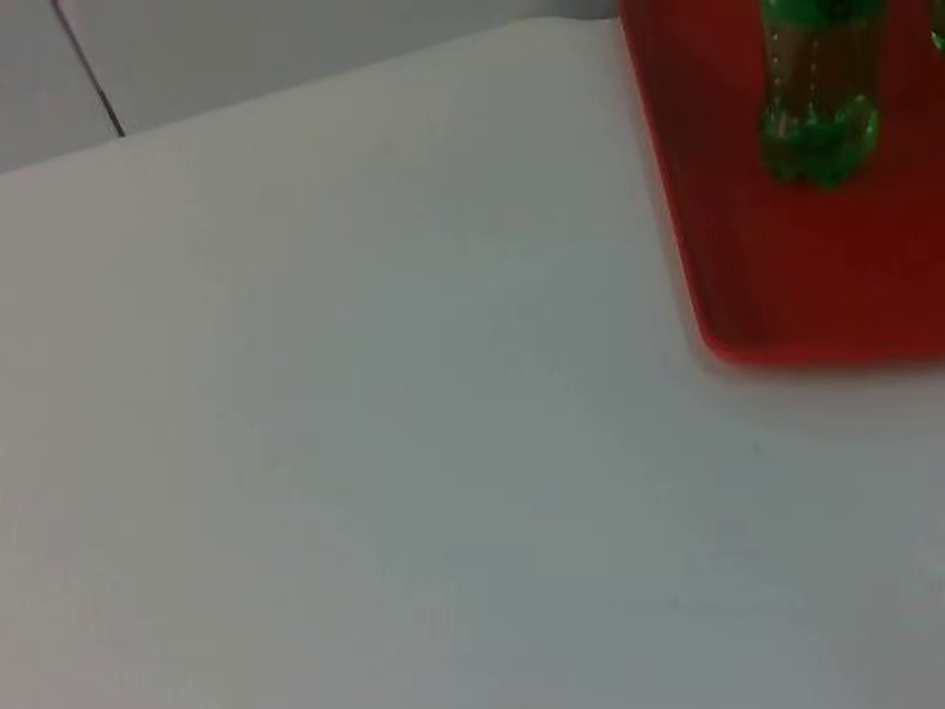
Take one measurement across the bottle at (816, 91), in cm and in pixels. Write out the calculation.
True size ≈ 5.5 cm
Edge pixels: (766, 90), (876, 94)
Apparent size = √((876 - 766)² + (94 - 90)²) = 110 px
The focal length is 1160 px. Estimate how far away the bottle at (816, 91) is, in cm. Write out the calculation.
Distance from the camera = focal length · true size / apparent size = 1160 · 5.5 / 110 = 58.0 cm
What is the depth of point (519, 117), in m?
0.688
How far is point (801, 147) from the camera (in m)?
0.593
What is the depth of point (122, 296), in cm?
63.2
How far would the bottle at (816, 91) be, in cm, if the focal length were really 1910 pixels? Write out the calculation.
Distance from the camera = focal length · true size / apparent size = 1910 · 5.5 / 110 = 95.5 cm
